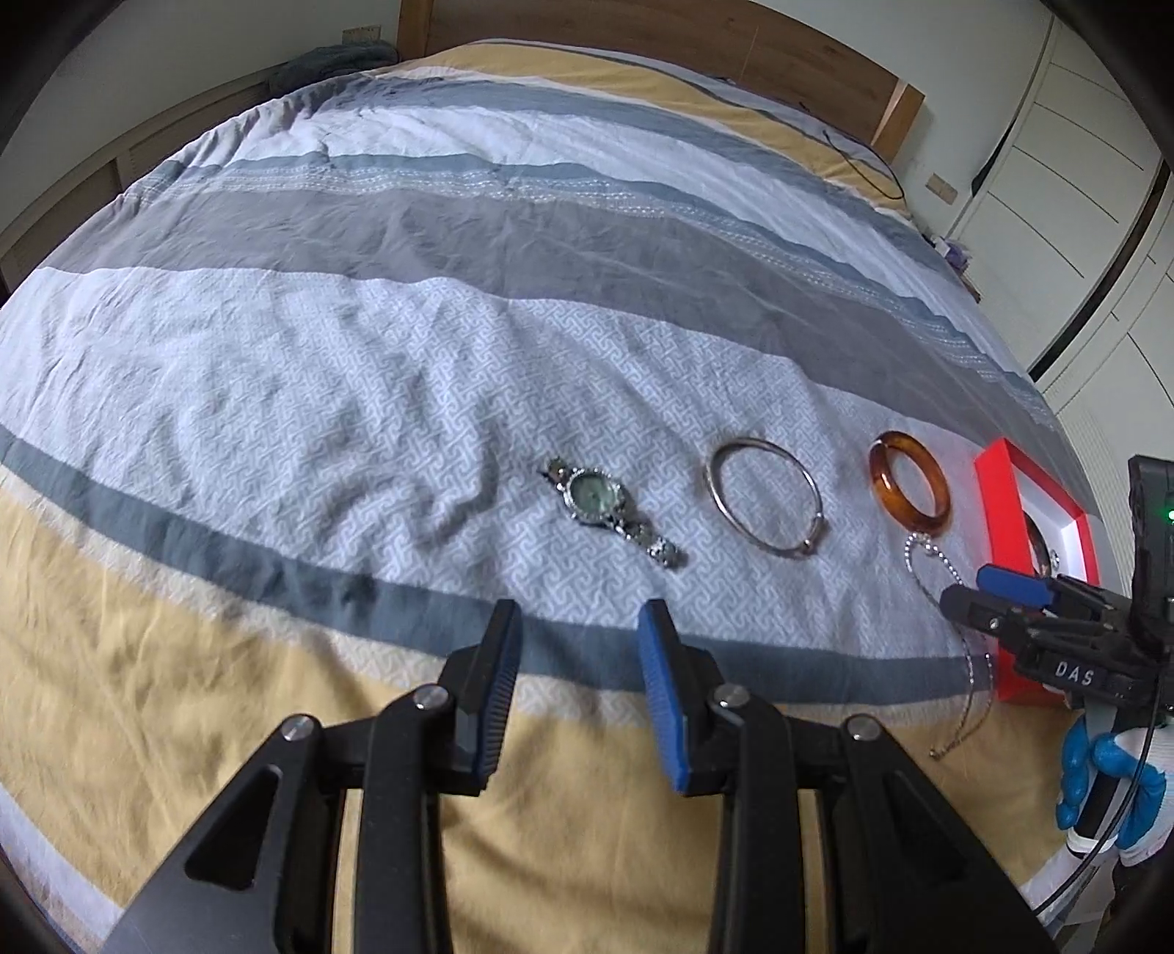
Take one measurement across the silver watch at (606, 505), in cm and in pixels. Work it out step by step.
Actual span: about 5.3 cm
Edges: (541, 471), (658, 533)
Span in the image = sqrt((658 - 541)^2 + (533 - 471)^2) = 132 px
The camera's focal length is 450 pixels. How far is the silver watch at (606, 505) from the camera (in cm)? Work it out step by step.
Distance = focal length * actual span / span in the image = 450 * 5.3 / 132 = 18.1 cm
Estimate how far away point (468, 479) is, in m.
0.175
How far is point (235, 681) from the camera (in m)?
0.115
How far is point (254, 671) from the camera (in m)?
0.119
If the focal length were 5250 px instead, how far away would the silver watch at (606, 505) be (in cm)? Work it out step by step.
Distance = focal length * actual span / span in the image = 5250 * 5.3 / 132 = 210.8 cm
